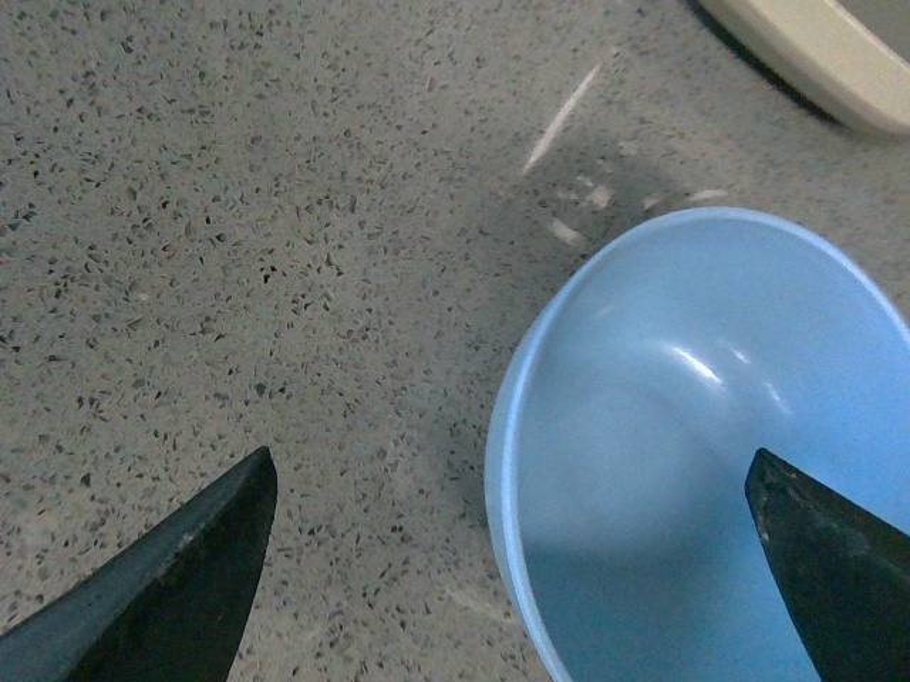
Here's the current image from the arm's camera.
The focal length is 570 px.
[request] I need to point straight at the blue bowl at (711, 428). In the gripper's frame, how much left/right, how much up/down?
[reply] Move the gripper 7.4 cm right and 4.4 cm down.
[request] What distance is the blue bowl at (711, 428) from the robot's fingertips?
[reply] Close to 10.9 cm.
